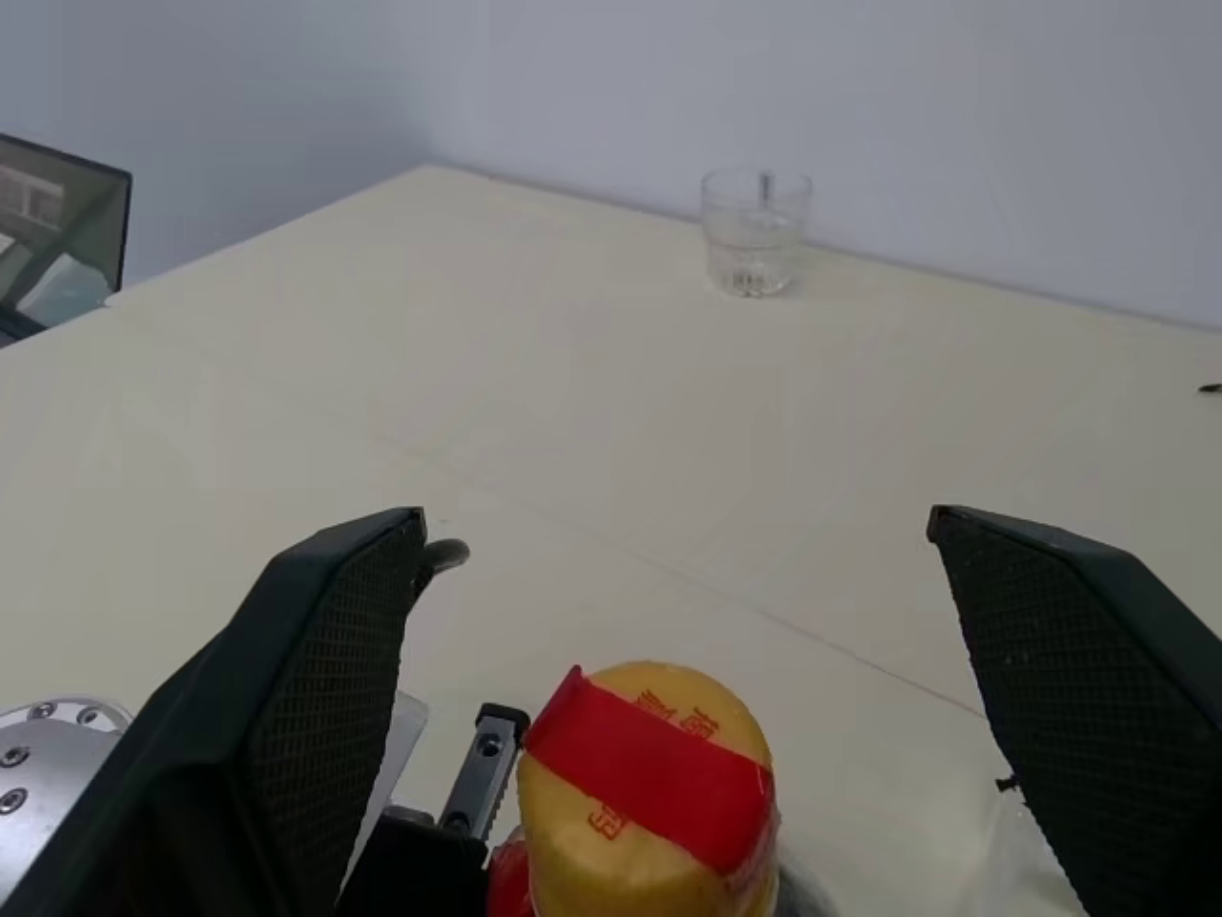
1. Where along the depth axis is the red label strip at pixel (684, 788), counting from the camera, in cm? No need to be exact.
Approximately 9 cm.
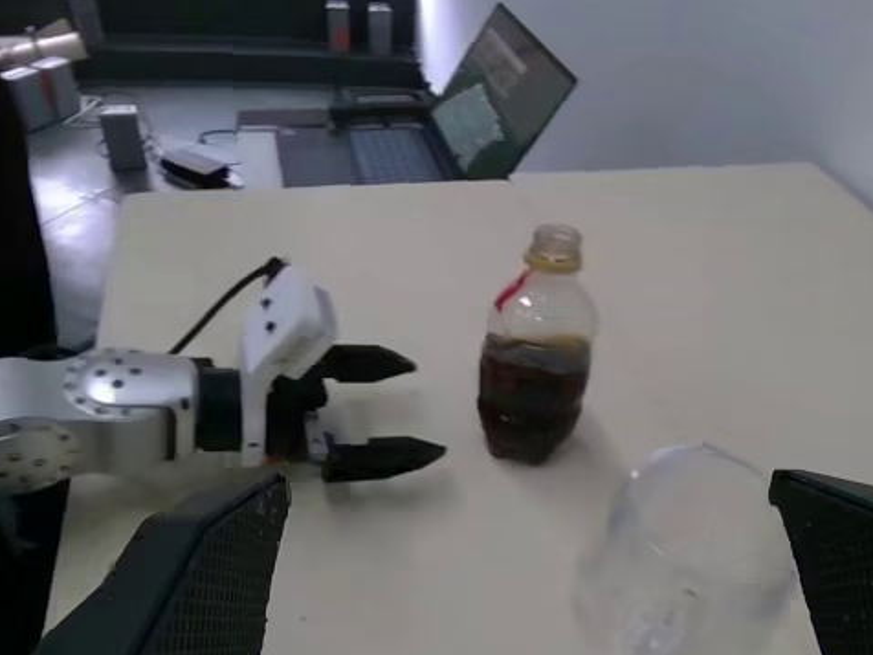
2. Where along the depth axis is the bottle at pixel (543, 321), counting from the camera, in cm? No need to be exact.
Approximately 40 cm.
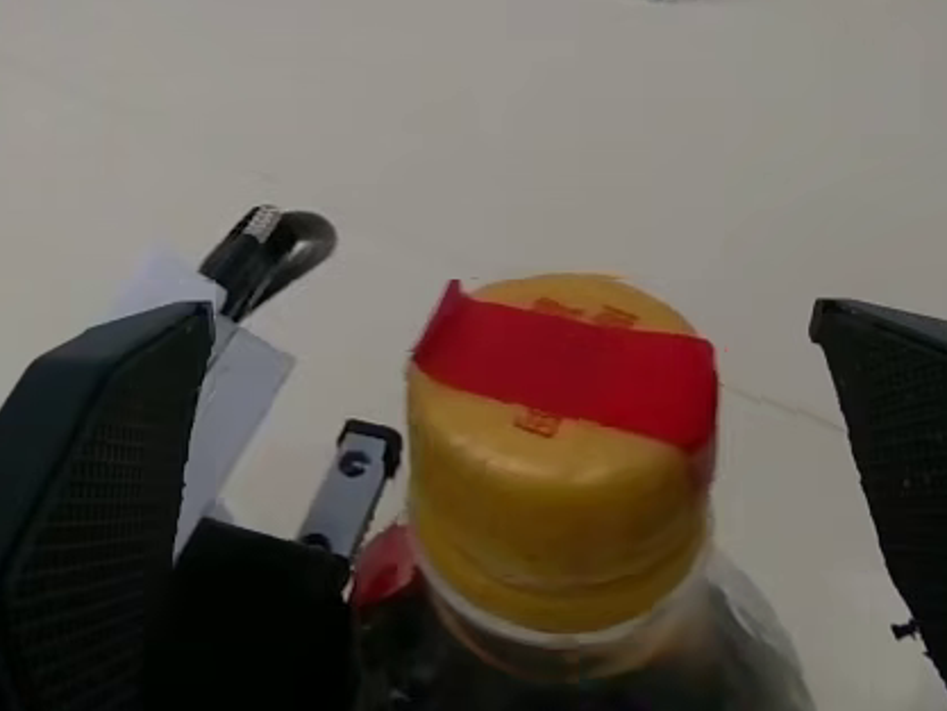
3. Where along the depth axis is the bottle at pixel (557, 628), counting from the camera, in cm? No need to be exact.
Approximately 8 cm.
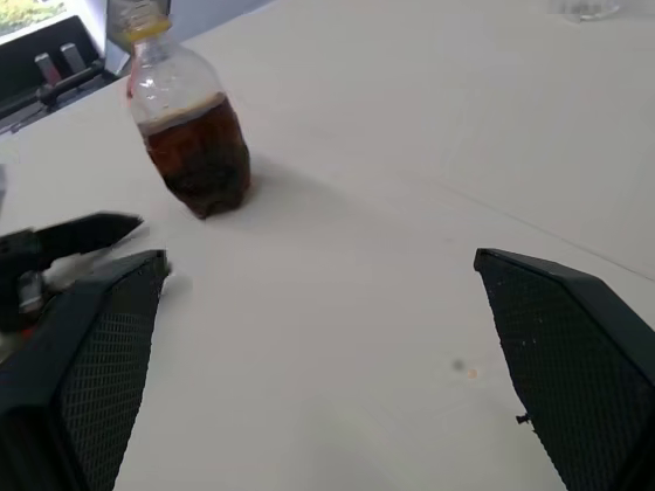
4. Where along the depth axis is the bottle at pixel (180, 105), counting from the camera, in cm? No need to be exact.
Approximately 31 cm.
